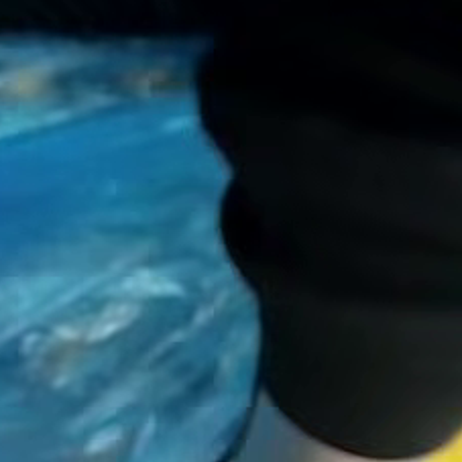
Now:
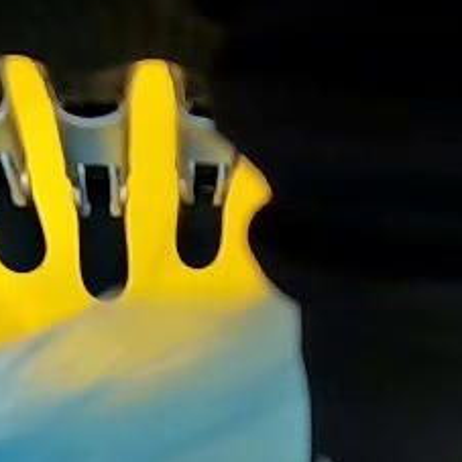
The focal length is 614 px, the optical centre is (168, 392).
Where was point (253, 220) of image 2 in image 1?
on the gripper
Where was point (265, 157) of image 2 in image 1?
on the gripper
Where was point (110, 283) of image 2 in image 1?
moved
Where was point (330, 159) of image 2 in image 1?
on the gripper
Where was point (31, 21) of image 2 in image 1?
on the gripper
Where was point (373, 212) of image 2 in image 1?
on the gripper
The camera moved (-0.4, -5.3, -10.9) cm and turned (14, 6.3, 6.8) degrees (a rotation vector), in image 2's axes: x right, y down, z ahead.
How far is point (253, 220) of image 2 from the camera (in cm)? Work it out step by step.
Match in image 1: it moves with the camera, so can't triangulate
Estimated depth ≈ 6.9 cm
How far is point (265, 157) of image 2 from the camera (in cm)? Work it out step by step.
Match in image 1: it moves with the camera, so can't triangulate
Estimated depth ≈ 6.0 cm
